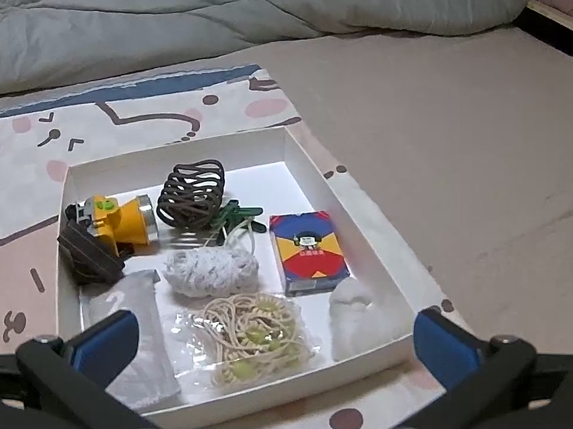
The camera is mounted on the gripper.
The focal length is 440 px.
**If you packed items into a bag while scanning the picture left to right, would the white yarn ball go in after the red-blue-yellow card pack?**
No.

**Would 'it's to the left of the red-blue-yellow card pack' be a correct hint for locating the white yarn ball in this photo?**
Yes.

